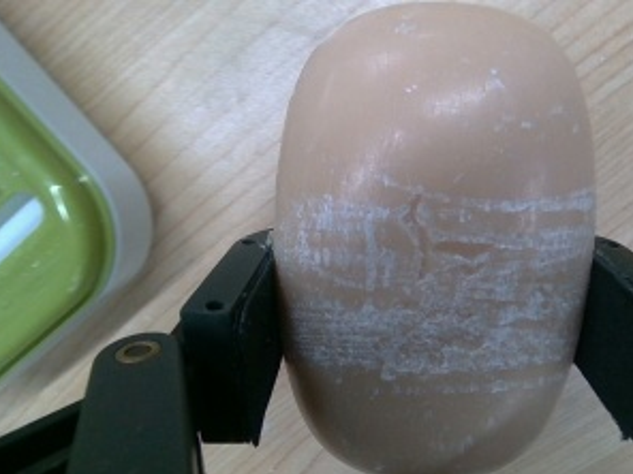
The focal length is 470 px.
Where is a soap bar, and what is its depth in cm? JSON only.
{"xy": [435, 229], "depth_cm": 6.9}
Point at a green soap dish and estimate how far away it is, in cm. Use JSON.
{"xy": [37, 229], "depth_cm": 12.6}
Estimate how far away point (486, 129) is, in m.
0.068
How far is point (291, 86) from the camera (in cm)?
12.5
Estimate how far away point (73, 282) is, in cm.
10.8
